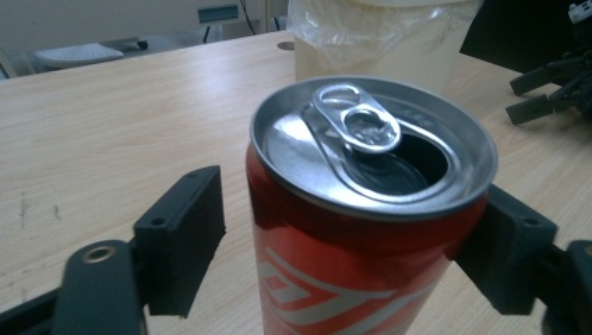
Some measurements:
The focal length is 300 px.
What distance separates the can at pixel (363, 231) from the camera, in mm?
around 59 mm
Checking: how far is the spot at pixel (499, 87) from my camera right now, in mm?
around 449 mm
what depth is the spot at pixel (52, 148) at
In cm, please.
around 29.5 cm
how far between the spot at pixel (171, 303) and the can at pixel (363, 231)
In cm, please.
around 4.8 cm
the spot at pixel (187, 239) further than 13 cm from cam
no
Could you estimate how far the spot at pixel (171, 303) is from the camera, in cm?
around 7.0 cm
